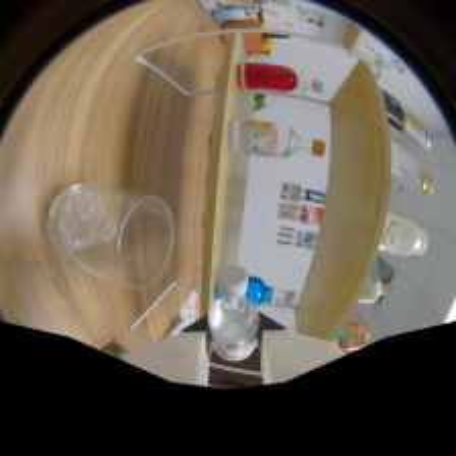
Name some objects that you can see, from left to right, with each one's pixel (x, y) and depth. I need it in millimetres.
1. clear glass with ice: [115, 235], 77 mm
2. glass bottle with cork: [247, 137], 152 mm
3. blue bottle: [257, 292], 195 mm
4. orange can: [355, 334], 182 mm
5. wooden shelf: [357, 194], 176 mm

